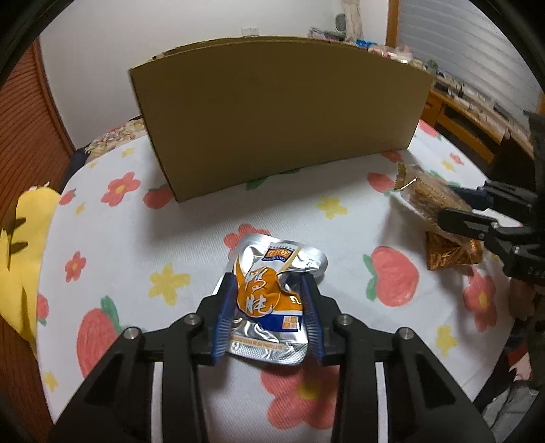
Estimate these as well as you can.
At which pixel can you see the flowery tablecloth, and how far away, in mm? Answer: column 177, row 239, 153 millimeters
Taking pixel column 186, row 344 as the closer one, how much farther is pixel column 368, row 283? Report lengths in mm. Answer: approx. 69 millimeters
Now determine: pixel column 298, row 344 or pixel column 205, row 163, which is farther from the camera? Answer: pixel column 205, row 163
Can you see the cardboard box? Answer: yep
